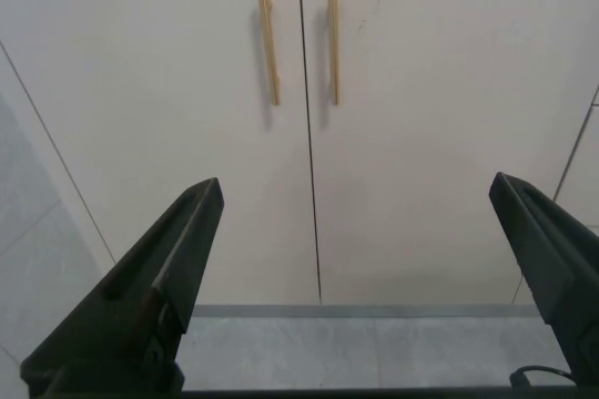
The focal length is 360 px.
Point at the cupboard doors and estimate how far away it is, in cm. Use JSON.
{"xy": [444, 166], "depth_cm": 51.5}
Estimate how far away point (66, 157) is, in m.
0.511
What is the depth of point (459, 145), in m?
0.495
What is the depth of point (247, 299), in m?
0.695
